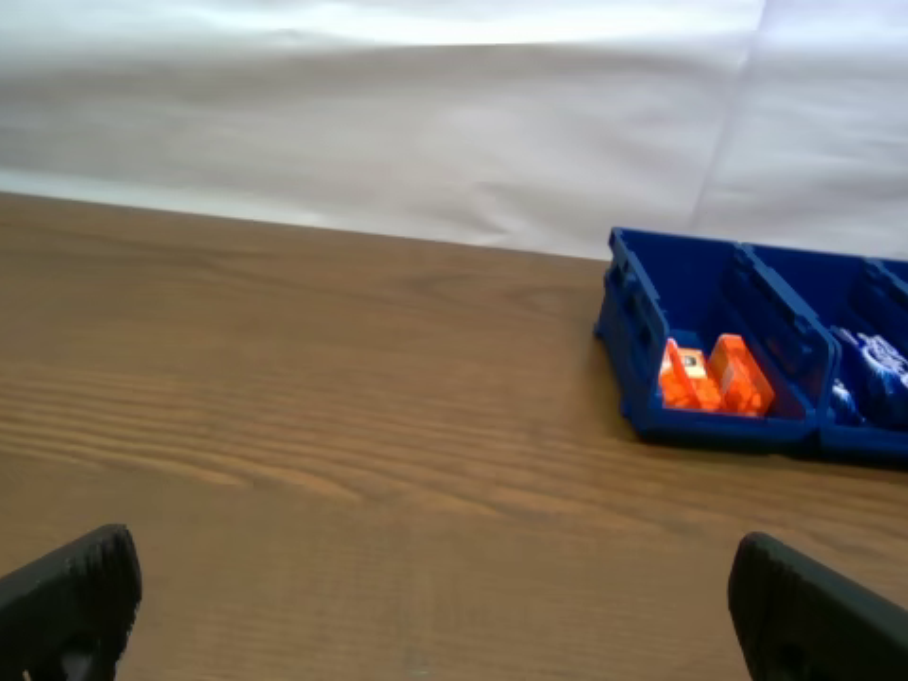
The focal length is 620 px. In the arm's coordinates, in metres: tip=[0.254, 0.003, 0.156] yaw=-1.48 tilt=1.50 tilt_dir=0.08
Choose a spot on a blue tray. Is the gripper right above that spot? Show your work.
Blue tray: pixel (814, 350)
Spot straight below the gripper: below the picture
Error right in the picture ~ 0.220 m
Error up in the picture ~ 0.246 m
Picture right, in the arm's axes = (cos(yaw), sin(yaw)) = (cos(-1.48), sin(-1.48)) = (0.091, -0.996)
Picture up, in the arm's axes = (-sin(yaw), cos(yaw)) = (0.996, 0.091)
Move = error right * picture right + error up * picture up = 0.220 * (0.091, -0.996) + 0.246 * (0.996, 0.091) = (0.265, -0.197) m
New position = tip + move = (0.254, 0.003) + (0.265, -0.197) = (0.519, -0.194) m
Distance to move = sqrt(0.265**2 + (-0.197)**2) = 0.330 m
Lined up (within 0.02 m)? 0.330 >= 0.02, so no
